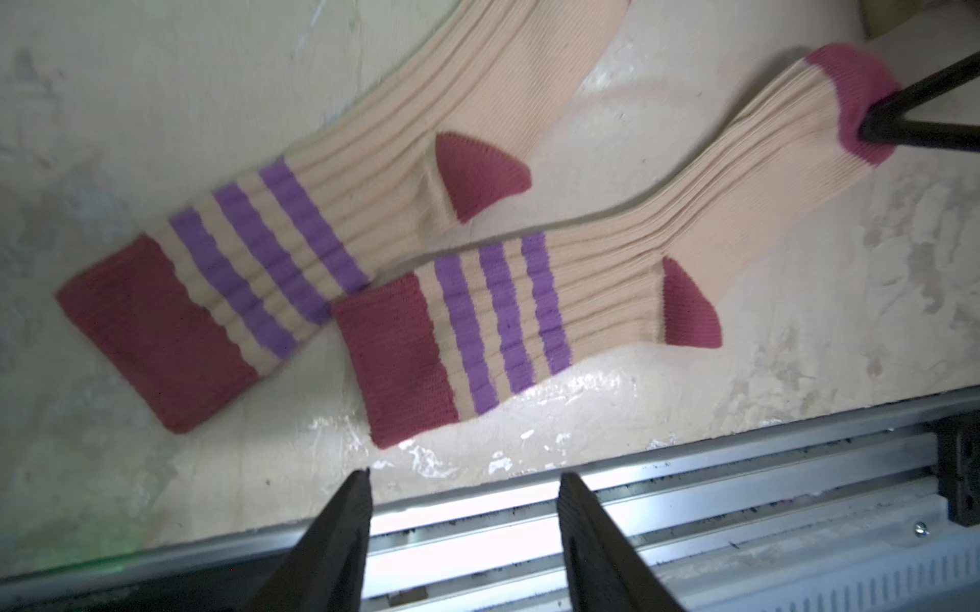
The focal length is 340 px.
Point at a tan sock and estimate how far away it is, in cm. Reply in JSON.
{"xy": [478, 326], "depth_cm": 17.4}
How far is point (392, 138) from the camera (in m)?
0.165
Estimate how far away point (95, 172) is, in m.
0.144
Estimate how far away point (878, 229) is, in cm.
22.5
